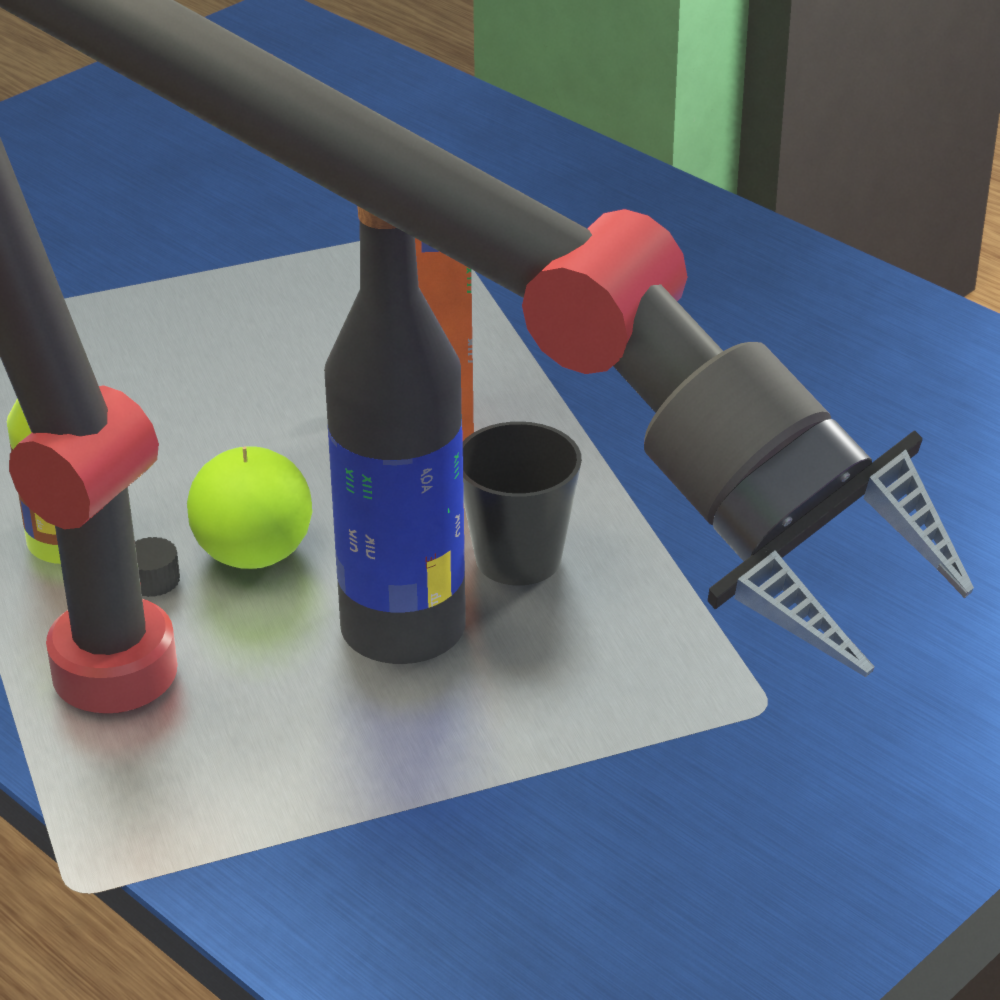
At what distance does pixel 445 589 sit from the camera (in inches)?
53.35

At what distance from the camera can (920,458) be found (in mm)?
1535

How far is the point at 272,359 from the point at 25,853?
76.7 cm

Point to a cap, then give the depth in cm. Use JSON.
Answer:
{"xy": [157, 566], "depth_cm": 141.6}

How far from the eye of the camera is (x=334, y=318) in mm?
1674

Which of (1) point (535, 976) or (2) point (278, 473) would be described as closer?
(1) point (535, 976)

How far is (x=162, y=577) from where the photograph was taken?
4.658 feet

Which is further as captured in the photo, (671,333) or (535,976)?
(535,976)

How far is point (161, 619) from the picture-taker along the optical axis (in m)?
1.35

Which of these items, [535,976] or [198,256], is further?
[198,256]

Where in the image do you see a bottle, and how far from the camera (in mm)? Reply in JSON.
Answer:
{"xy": [396, 461], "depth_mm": 1284}

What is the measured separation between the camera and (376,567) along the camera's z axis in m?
1.33

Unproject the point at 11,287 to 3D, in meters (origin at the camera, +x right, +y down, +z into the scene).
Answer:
(-0.253, -0.110, 1.201)

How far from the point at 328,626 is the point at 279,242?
45.2cm

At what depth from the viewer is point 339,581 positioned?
136.9 centimetres

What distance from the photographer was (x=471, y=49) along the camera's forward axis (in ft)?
11.55

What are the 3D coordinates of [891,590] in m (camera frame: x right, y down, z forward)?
(0.241, 0.056, 1.427)

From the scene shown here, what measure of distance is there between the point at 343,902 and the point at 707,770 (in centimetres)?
22.2

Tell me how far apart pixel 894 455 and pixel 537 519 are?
14.84 inches
